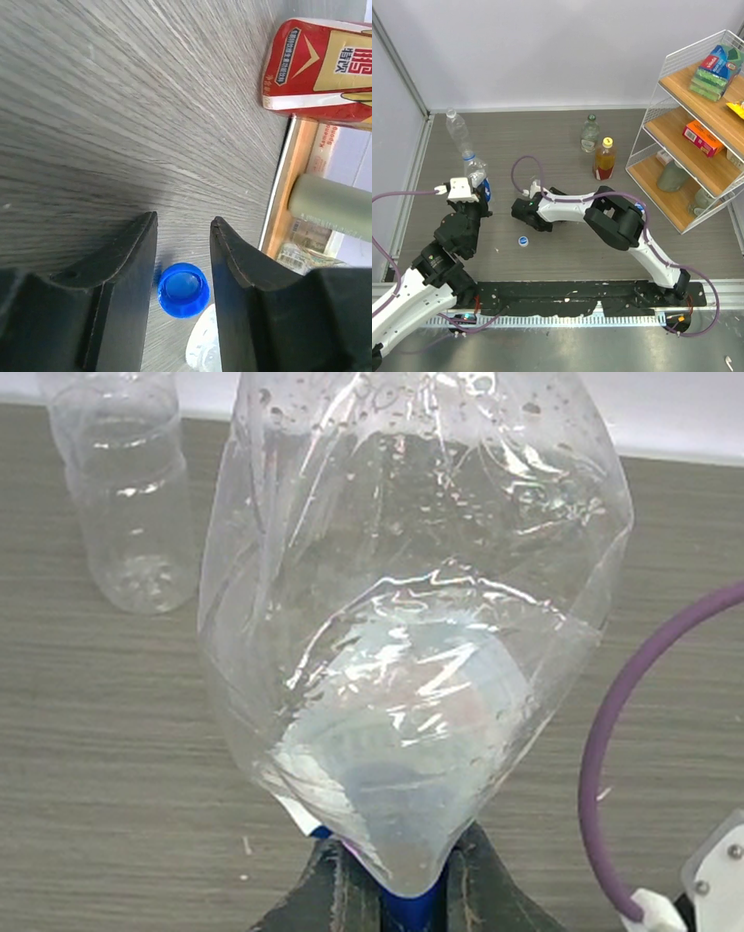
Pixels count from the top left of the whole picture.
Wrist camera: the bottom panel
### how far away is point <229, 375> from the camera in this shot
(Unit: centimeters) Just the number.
67

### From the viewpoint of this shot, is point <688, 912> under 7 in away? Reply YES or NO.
NO.

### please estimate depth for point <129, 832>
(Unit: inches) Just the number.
16

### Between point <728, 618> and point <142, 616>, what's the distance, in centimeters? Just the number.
37

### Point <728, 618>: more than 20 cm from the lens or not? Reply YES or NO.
YES.

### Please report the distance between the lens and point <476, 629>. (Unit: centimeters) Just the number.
10

